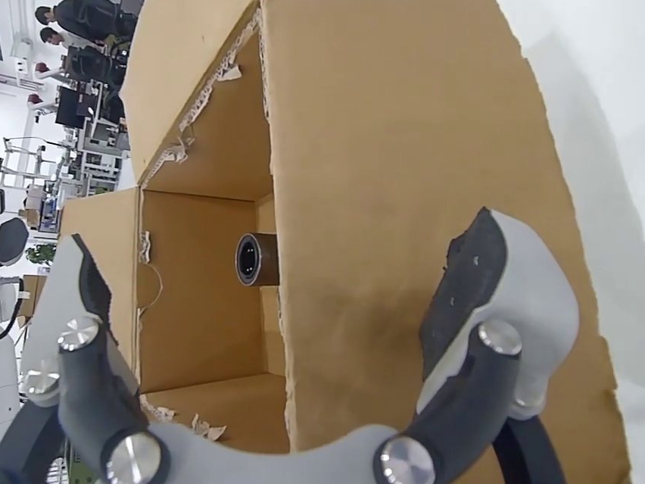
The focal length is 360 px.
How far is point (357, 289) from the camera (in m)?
0.134
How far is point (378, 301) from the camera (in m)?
0.134
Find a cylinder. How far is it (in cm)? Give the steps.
Pixel: (256, 258)
Opposite edges: (257, 233), (257, 285)
Size in pixels = 285 - 233 = 52 px
Actual size ~ 4.8 cm
Depth = focal length * actual size / size in pixels = 360 * 4.8 / 52 = 33.2 cm
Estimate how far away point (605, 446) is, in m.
0.123
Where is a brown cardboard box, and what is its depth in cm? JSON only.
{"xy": [363, 122], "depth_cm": 15.2}
